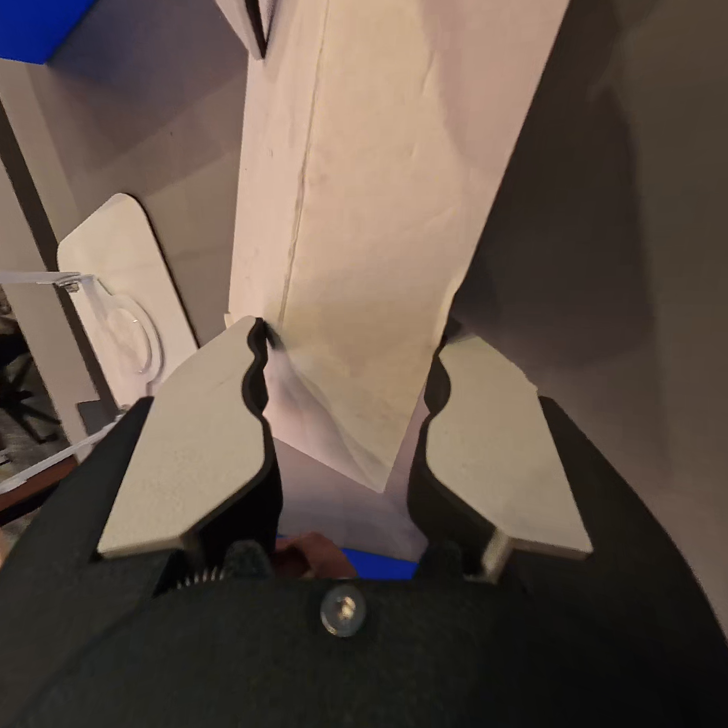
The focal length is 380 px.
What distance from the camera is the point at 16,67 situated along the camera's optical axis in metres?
0.30

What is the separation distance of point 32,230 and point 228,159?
30.4 centimetres

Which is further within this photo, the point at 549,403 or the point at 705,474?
the point at 705,474

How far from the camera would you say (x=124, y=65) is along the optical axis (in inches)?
9.79

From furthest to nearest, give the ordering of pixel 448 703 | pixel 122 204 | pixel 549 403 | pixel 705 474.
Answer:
pixel 122 204 > pixel 705 474 > pixel 549 403 > pixel 448 703

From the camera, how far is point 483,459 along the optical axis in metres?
0.08

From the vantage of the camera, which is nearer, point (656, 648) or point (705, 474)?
point (656, 648)

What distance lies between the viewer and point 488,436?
0.08 meters

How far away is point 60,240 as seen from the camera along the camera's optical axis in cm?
36.2

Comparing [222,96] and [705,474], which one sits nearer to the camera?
[705,474]

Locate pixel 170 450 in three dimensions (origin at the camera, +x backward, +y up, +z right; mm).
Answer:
(-75, -17, -39)

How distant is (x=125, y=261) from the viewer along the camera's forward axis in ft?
1.04

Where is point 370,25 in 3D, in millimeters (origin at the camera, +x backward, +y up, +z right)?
(-79, 74, 1)

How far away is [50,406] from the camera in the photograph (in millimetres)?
2199

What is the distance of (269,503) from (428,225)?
7.2 cm

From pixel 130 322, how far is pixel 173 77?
0.652 feet

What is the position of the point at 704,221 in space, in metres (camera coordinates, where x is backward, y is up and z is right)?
(-0.146, 0.055, 0.128)

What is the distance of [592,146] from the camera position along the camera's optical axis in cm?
15.3

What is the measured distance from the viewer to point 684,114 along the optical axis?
138 millimetres

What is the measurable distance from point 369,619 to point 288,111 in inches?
4.91

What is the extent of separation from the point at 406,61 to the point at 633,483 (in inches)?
8.07

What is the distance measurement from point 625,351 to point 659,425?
3.7 cm

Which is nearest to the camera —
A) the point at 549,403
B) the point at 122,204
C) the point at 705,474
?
the point at 549,403
